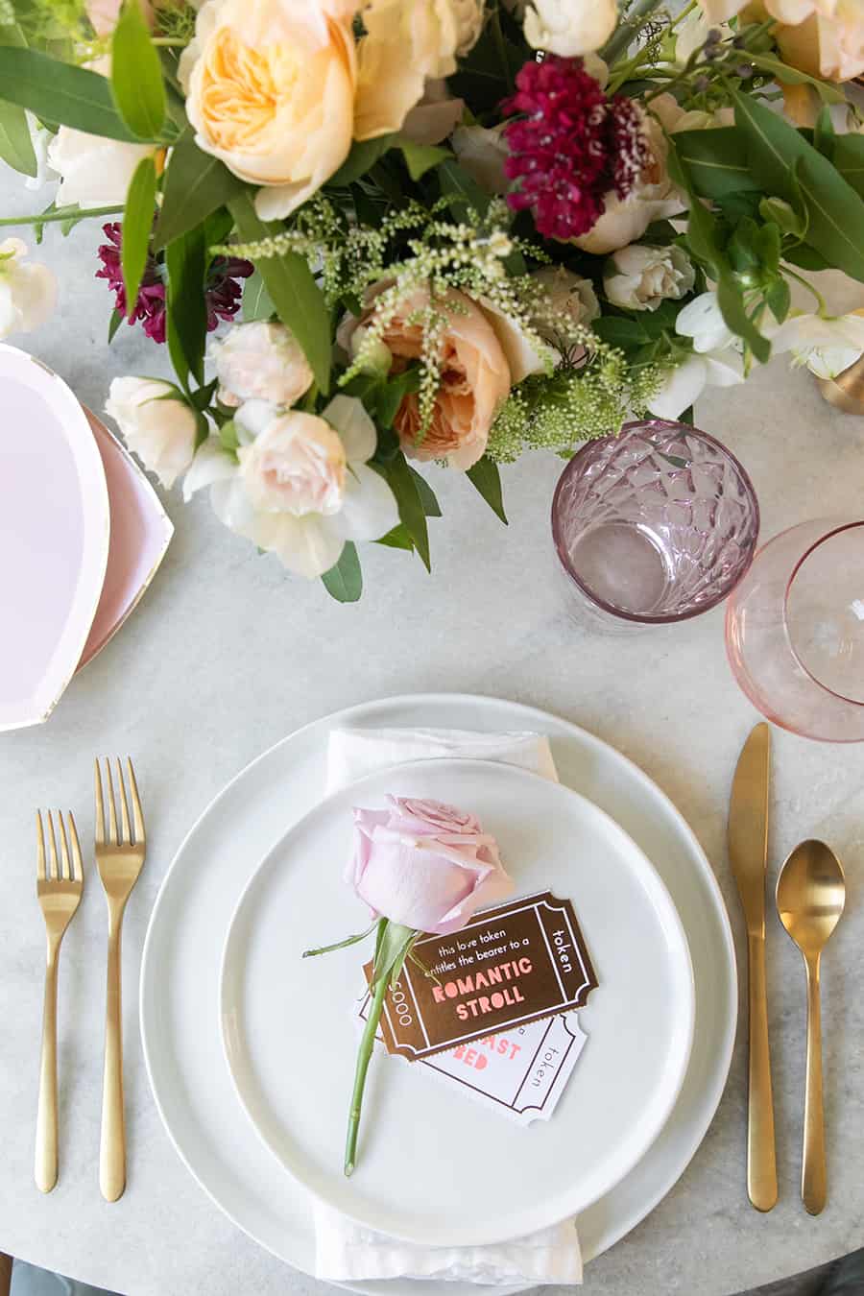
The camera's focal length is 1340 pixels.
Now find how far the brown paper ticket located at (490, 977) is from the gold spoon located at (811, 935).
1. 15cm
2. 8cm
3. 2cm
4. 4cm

1

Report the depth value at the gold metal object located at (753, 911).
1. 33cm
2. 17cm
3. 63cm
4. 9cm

3

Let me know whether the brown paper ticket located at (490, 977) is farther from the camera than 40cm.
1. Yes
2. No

1

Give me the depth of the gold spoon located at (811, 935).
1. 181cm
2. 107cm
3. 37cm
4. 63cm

4

